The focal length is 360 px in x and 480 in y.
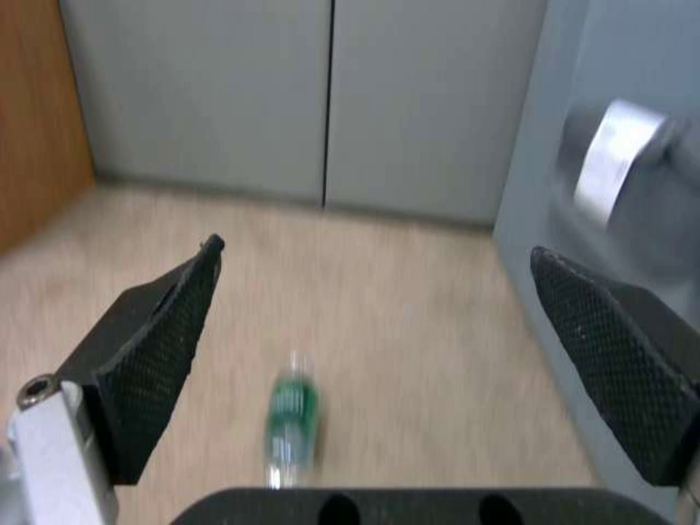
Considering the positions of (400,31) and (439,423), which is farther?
(400,31)

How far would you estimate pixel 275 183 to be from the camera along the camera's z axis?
2.730 ft

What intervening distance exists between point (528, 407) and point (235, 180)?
2.260 feet

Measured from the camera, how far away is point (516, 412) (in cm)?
47.1

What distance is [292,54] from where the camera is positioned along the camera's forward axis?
71.8 cm

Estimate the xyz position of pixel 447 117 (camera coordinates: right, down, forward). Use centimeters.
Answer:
(20.2, -22.9, 75.0)

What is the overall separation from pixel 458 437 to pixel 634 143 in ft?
1.00

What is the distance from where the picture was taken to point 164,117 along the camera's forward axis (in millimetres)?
782

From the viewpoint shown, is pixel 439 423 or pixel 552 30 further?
pixel 552 30

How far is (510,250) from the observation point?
702 mm

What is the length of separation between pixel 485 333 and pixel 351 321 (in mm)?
222

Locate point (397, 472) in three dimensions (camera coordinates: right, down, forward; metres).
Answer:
(0.051, 0.176, 0.394)

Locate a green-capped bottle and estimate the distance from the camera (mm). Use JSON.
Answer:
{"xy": [292, 418], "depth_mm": 378}

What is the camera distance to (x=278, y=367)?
0.48m

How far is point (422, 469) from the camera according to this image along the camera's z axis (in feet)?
1.31

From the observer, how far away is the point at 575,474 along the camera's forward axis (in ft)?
1.36

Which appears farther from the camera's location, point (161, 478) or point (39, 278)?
point (39, 278)

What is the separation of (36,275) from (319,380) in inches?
19.24
